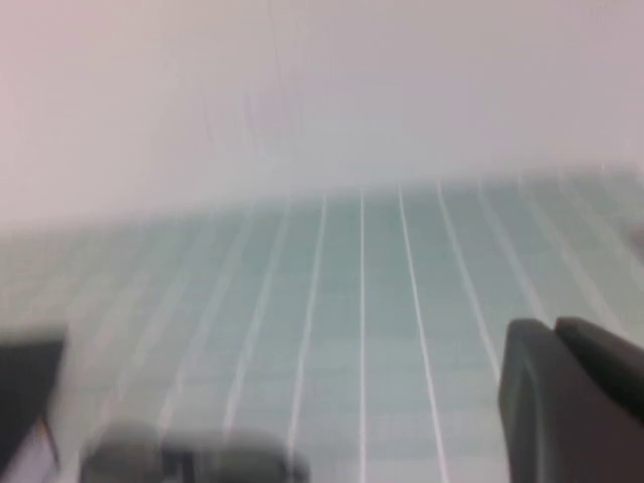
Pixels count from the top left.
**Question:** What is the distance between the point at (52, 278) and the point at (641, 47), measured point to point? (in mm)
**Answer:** around 733 mm

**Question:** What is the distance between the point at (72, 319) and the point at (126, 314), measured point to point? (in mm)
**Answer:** around 55 mm

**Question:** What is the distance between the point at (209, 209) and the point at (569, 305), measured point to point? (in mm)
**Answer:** around 473 mm

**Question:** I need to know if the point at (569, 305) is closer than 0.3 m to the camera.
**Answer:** no

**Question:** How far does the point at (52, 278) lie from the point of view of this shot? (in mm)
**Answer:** around 716 mm

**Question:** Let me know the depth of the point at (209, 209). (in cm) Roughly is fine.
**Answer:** around 82 cm

